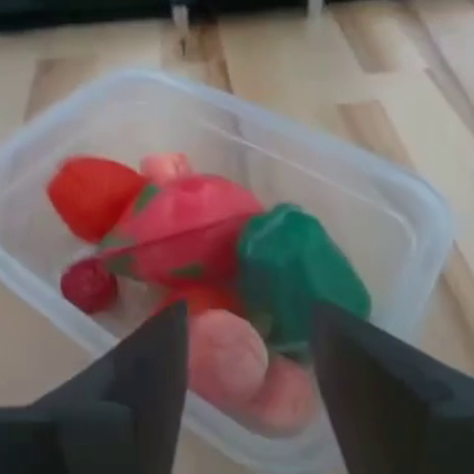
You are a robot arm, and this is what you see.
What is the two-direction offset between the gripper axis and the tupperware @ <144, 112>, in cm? 5.6 cm left / 3.6 cm up
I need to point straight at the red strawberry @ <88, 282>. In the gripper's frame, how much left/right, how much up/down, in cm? 6.2 cm left / 2.3 cm down
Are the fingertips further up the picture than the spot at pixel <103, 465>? yes
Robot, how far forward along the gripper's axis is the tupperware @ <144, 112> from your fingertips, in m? 0.188 m
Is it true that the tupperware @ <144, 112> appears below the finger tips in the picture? no
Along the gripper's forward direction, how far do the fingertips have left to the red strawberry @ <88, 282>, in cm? 6.2 cm
